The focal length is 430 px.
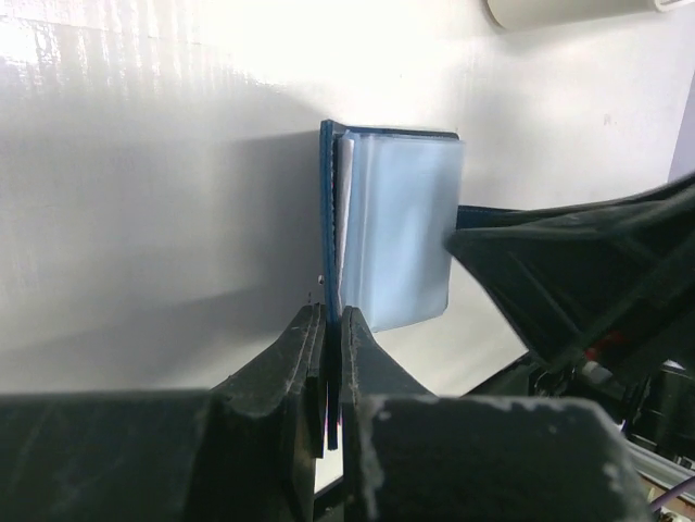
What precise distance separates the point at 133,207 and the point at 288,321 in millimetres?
82

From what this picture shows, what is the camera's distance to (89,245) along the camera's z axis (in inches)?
5.10

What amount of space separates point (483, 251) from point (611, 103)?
0.289m

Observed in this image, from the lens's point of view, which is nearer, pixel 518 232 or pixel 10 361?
pixel 10 361

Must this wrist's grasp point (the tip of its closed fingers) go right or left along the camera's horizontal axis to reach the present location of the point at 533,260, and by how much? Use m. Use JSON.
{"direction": "right", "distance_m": 0.087}

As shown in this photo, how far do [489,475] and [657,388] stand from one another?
0.481m

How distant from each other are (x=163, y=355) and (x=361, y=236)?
3.51 inches

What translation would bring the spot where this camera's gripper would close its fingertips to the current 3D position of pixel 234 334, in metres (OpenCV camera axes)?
(-0.043, 0.012, 0.023)

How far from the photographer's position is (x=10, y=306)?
120mm

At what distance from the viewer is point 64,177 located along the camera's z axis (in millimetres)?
121

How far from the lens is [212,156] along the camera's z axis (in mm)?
148

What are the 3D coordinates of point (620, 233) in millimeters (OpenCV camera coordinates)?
(101, -12, 158)

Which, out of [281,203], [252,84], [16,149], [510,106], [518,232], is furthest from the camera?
[510,106]

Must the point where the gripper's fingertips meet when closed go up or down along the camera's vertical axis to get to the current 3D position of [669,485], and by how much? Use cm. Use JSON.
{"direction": "down", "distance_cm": 17.8}

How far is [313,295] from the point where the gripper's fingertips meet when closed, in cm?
4.8

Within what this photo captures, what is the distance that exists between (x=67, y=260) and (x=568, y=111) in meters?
0.347

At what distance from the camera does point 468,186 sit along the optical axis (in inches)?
10.21

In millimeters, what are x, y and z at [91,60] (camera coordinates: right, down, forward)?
(-74, -58, 119)

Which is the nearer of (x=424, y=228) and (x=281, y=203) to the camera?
(x=281, y=203)

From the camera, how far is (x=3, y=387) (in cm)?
12.4

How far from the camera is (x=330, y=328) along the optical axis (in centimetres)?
12.2

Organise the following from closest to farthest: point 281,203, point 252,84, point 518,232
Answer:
point 252,84, point 281,203, point 518,232

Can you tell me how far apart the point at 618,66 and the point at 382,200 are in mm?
339

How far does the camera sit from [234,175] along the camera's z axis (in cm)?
15.6

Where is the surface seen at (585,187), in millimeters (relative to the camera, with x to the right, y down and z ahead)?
(219, -73, 393)

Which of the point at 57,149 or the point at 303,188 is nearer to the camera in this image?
the point at 57,149

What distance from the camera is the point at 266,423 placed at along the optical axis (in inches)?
1.78
